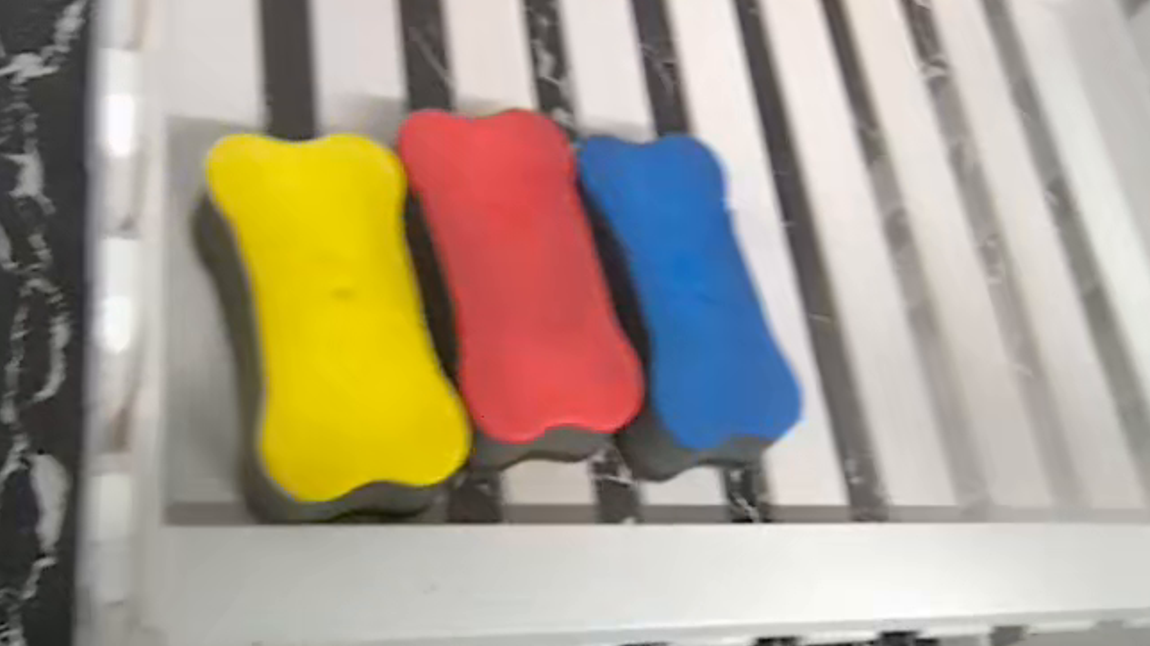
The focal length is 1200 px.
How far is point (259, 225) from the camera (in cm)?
21.9
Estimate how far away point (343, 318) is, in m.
0.217
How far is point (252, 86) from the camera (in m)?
0.256
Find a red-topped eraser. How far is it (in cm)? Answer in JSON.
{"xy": [543, 354], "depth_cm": 22.9}
